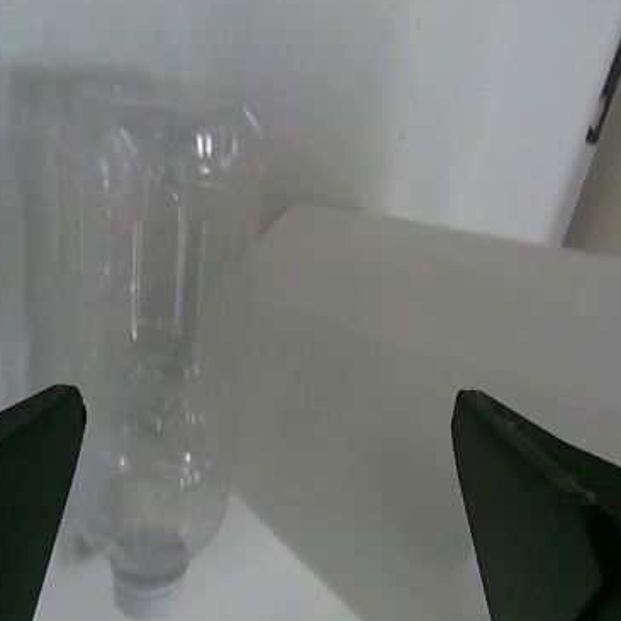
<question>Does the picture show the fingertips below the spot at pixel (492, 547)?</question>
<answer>no</answer>
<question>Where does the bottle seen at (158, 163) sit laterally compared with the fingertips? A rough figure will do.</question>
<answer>4 centimetres to the left</answer>
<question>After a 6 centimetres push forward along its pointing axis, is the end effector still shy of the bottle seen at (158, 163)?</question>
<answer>yes</answer>
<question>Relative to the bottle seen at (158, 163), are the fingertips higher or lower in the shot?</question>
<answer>lower</answer>
